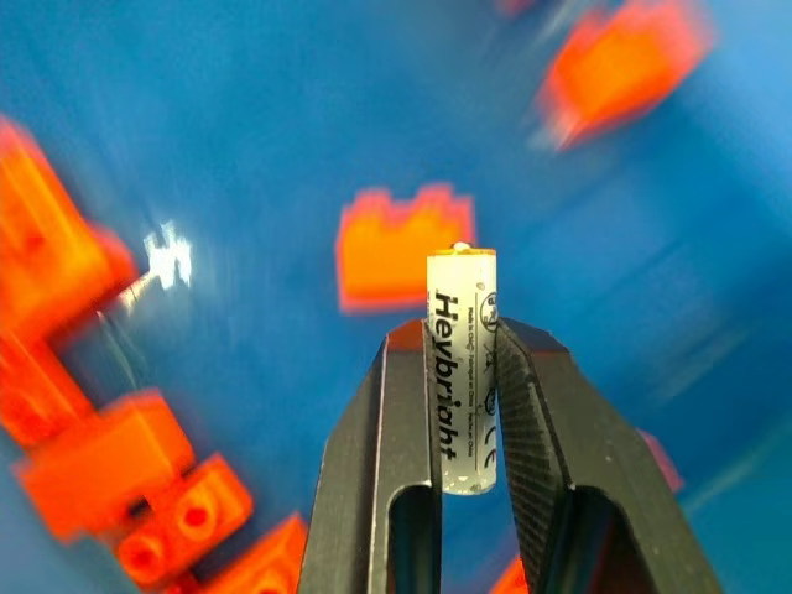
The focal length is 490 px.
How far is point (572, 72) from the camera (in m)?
0.154
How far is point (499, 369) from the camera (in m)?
0.092
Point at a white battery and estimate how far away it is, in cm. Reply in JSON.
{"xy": [460, 371], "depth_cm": 9.4}
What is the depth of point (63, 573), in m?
0.126
